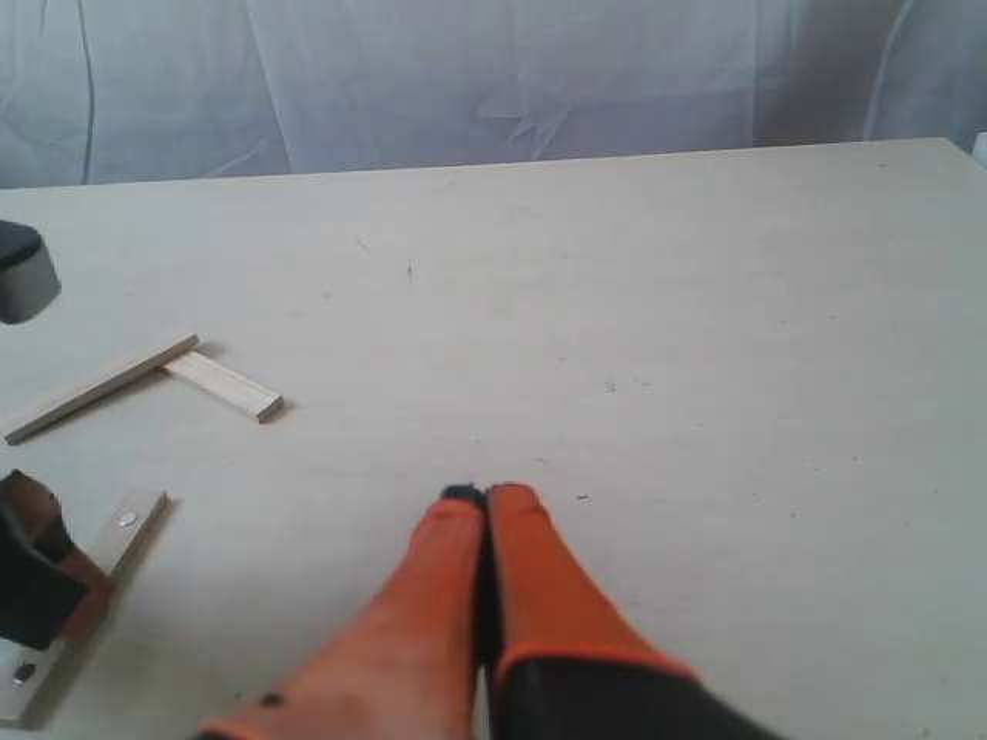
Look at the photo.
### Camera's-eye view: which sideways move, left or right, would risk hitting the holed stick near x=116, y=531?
Left.

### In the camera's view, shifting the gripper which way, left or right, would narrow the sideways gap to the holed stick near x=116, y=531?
Left.

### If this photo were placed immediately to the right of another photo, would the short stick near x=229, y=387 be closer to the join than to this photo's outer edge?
Yes.

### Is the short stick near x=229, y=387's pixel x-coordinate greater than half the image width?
No.

